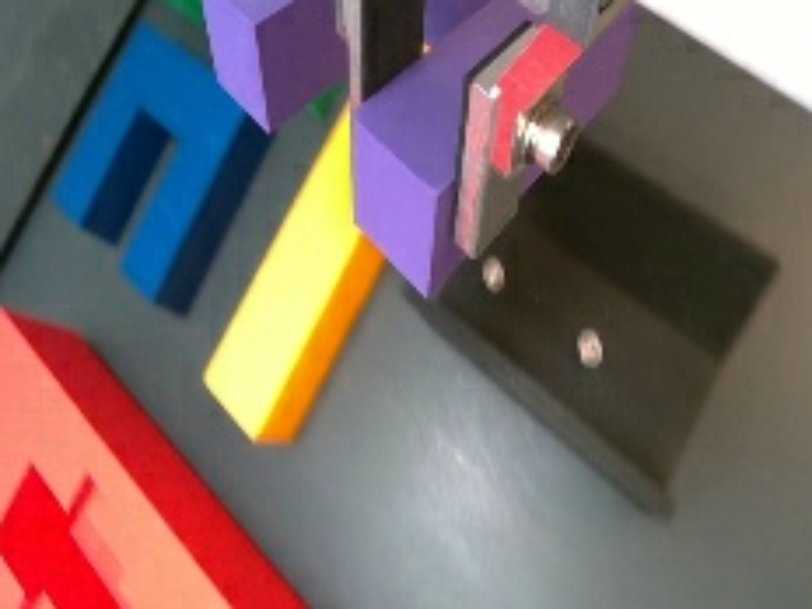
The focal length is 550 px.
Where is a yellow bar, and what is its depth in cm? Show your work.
Pixel: (299, 313)
Edges: (268, 257), (361, 306)
Apparent span = √((361 - 268)² + (306 - 257)²) = 105 px
Physical span ≈ 5.1 cm
Depth = focal length · physical span / apparent span = 550 · 5.1 / 105 = 26.7 cm
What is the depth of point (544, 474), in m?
0.250
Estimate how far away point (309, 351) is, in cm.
26.6
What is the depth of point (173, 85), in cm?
32.2
